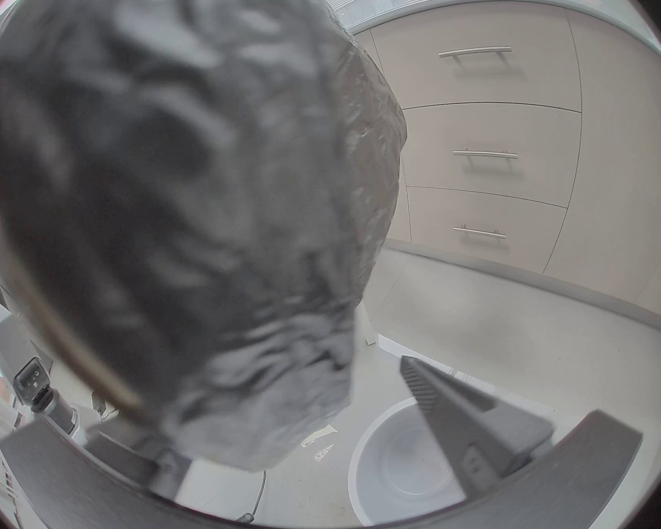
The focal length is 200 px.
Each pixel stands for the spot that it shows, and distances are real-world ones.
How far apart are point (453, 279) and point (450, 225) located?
220mm

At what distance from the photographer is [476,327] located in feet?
1.717

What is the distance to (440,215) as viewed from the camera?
58.1cm

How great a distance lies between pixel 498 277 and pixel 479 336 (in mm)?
261

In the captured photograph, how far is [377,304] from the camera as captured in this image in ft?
2.335

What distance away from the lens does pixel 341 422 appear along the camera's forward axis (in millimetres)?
446

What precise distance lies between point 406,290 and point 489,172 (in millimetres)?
465

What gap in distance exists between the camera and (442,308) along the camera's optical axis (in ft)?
2.015

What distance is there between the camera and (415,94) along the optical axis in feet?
1.280

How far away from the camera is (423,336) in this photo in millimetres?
568

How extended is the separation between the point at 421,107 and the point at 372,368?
0.715m

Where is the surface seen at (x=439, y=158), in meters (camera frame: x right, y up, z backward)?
(0.299, 0.284, -0.472)

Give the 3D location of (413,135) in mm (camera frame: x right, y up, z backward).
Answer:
(233, 348, -471)

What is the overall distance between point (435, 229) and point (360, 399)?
0.562 metres

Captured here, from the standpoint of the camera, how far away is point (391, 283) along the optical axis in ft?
2.505

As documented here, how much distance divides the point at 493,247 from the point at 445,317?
0.847 feet

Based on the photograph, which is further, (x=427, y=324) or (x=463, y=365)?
(x=427, y=324)

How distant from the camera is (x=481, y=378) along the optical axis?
41.8 centimetres

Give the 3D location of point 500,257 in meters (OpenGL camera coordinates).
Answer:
(0.522, 0.019, -0.513)
